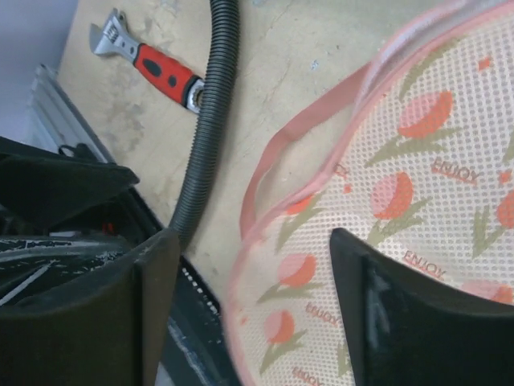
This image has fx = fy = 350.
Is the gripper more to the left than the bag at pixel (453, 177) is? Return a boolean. true
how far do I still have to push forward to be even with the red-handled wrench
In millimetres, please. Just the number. 231
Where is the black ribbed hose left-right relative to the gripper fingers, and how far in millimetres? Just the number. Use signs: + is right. -30
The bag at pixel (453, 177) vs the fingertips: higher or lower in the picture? higher
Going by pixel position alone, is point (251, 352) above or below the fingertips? below
